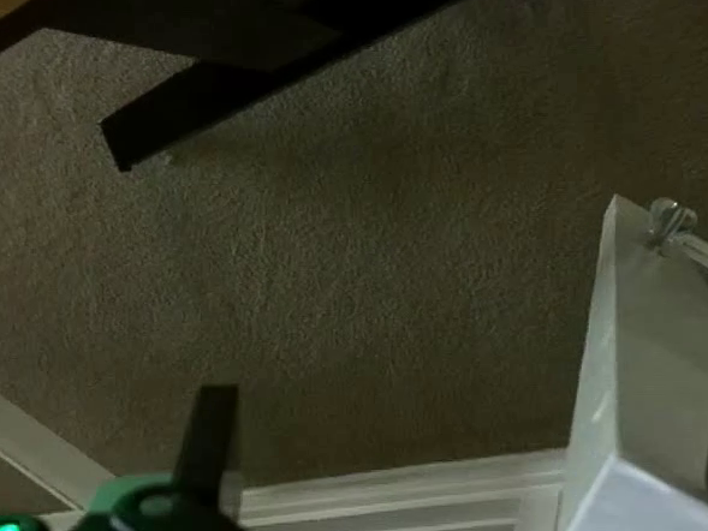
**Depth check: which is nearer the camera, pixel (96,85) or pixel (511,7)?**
Pixel (511,7)

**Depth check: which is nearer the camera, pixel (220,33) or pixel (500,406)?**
Pixel (220,33)

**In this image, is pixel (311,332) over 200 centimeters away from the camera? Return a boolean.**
False

